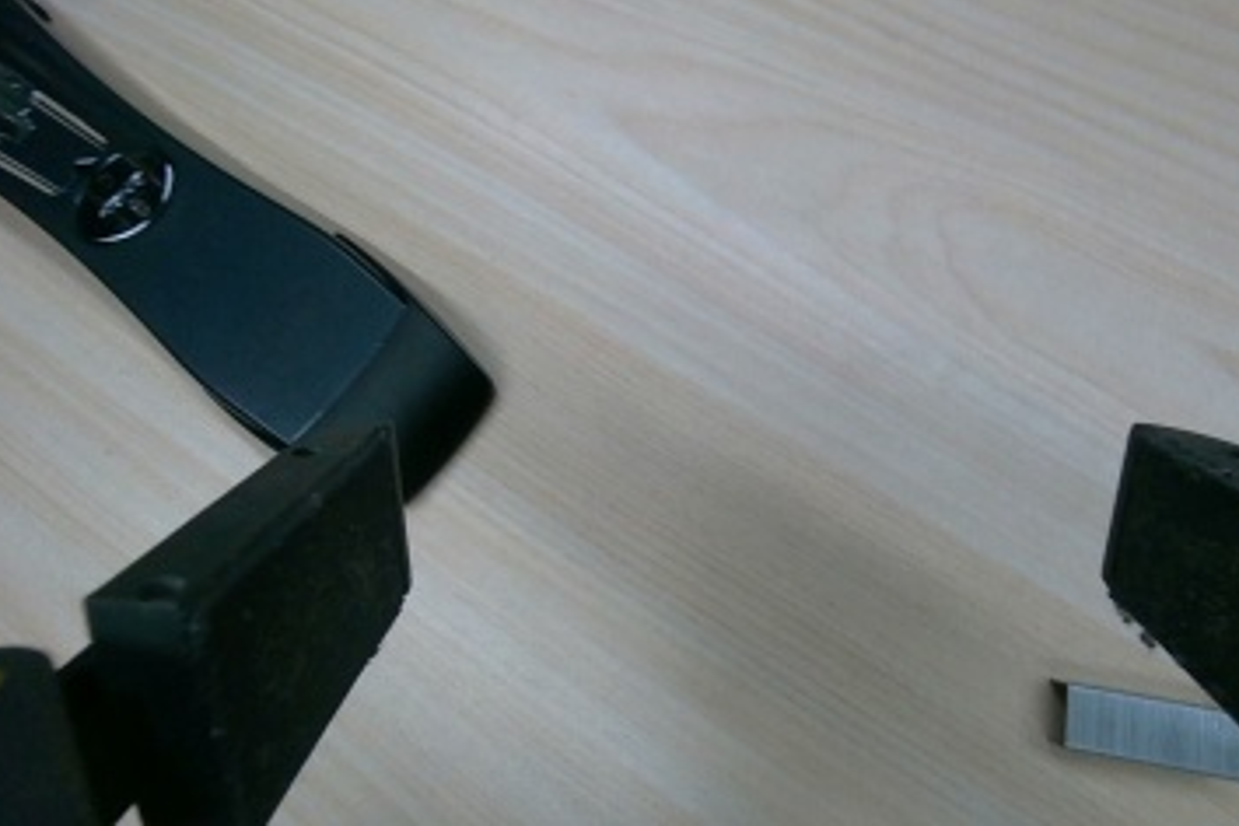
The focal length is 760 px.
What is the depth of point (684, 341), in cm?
18.7
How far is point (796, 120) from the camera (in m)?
0.200
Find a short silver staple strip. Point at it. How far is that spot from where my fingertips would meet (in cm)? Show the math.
Where the fingertips would meet: at (748, 450), depth ≈ 11.2 cm
Short silver staple strip: at (1135, 729), depth ≈ 15.0 cm
Forward = object depth - fingertip depth = 15.0 - 11.2 = 3.8 cm
Right of the fingertips ≈ 8.0 cm
Down from the fingertips ≈ 5.8 cm
Straight-line distance = sqrt(forward^2 + right^2 + down^2) = sqrt(3.8^2 + 8.0^2 + 5.8^2) = 10.6 cm
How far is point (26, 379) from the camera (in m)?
0.202
